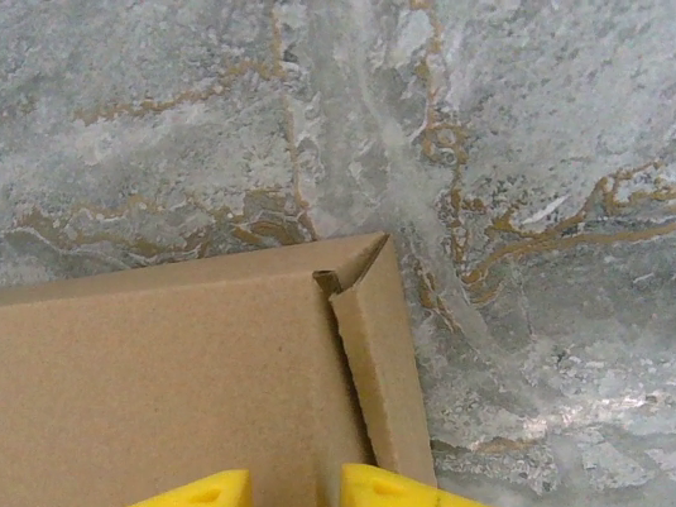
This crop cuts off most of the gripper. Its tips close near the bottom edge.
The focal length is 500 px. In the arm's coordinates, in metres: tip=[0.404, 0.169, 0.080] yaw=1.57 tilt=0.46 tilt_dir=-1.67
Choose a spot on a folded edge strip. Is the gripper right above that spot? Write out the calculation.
Folded edge strip: at (384, 367)
Going straight down, the gripper lands at: (300, 485)
Gap right in the image ≈ 0.008 m
Gap up in the image ≈ 0.013 m
Image right, in the arm's axes = (cos(yaw), sin(yaw)) = (cos(1.57), sin(1.57)) = (0.001, 1.000)
Image up, in the arm's axes = (-sin(yaw), cos(yaw)) = (-1.000, 0.001)
Move = gap right × image right + gap up × image up = 0.008 × (0.001, 1.000) + 0.013 × (-1.000, 0.001) = (-0.013, 0.008) m
Goal = tip + move = (0.404, 0.169) + (-0.013, 0.008) = (0.391, 0.177) m
Length of the move = √((-0.013)² + 0.008²) = 0.015 m
Lined up (within 0.02 m)? 0.015 < 0.02, so yes
